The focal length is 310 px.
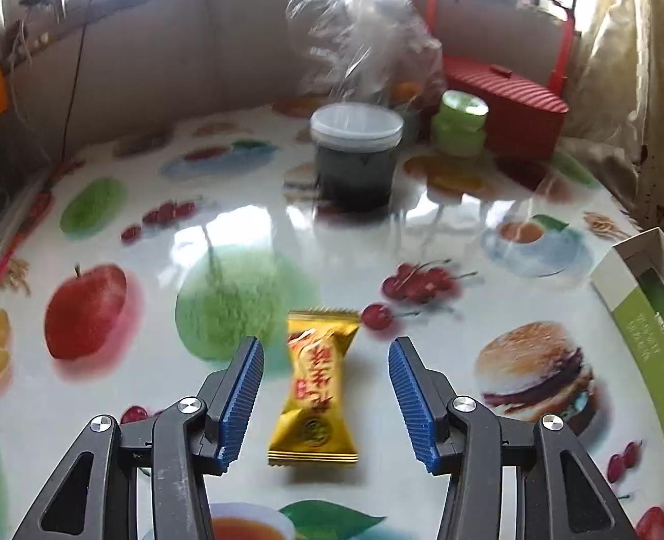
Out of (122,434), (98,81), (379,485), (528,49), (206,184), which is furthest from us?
(528,49)

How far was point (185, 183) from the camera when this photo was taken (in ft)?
0.865

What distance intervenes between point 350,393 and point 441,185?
20.2 centimetres

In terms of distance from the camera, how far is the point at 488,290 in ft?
0.622

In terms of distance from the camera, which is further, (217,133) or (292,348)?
(217,133)

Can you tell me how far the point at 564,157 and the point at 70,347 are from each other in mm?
589

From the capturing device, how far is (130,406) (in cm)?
13.4

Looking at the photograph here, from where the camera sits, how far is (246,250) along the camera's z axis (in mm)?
209

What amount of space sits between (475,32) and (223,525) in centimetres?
65.8

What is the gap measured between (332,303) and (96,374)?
6.15 inches

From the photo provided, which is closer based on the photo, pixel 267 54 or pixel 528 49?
pixel 267 54

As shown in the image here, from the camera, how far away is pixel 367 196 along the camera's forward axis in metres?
0.242

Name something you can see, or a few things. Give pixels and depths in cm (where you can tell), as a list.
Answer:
- gold-wrapped snack (317, 384): 13.2 cm
- clear plastic bag (355, 27)
- white lid (356, 125): 21.2 cm
- fruit-print tablecloth (234, 240): 21.5 cm

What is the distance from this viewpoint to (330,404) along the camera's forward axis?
127 mm

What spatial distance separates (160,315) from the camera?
6.80 inches

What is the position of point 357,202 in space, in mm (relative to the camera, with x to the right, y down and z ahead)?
(20, -53, 243)

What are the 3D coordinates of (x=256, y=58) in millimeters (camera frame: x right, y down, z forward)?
(-105, -300, 360)

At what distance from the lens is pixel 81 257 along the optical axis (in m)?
0.201
